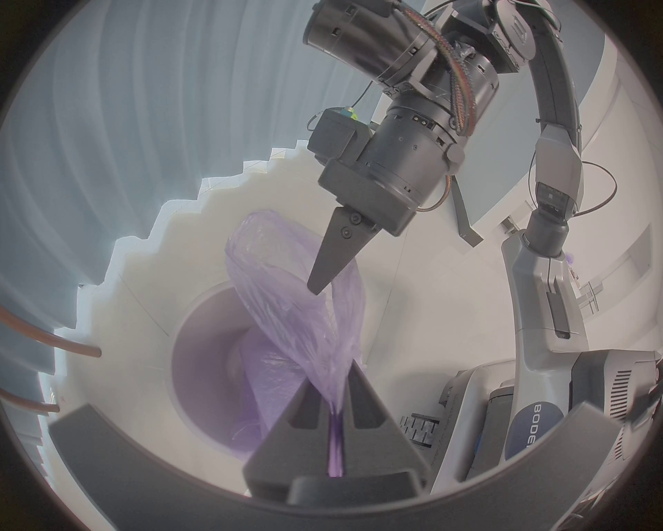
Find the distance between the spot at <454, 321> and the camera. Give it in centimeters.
60.8 cm
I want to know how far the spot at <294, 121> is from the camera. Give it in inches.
27.8 in
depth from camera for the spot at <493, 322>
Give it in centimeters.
67.6 cm
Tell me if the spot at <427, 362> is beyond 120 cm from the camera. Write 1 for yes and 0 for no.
0
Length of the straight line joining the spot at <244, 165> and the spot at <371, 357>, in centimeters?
89.7 cm
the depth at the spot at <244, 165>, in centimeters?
68.6 cm
